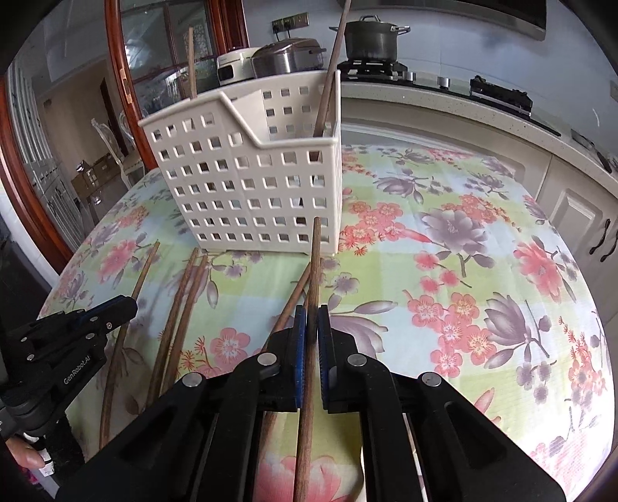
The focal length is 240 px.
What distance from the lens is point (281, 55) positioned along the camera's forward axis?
72.0 cm

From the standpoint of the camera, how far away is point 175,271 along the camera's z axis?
219mm

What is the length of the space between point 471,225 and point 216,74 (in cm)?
169.4

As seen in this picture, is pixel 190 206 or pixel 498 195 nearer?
pixel 190 206

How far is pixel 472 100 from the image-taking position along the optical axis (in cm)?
38.7

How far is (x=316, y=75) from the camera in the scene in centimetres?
15.8

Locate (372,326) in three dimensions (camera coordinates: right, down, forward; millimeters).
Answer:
(44, 51, 160)

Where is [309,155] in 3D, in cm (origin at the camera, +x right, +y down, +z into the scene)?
(-0.1, -6.3, 14.1)

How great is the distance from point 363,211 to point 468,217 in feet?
0.422

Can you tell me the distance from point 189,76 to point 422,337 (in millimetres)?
310

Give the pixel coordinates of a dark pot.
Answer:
[370, 39]

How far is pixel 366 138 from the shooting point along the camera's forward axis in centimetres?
60.0

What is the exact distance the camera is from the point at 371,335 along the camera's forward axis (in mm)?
156

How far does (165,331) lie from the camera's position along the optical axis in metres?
0.168

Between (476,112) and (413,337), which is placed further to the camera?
(476,112)

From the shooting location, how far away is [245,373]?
69mm

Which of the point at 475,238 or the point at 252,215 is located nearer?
the point at 252,215

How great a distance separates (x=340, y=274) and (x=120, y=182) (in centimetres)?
421.7
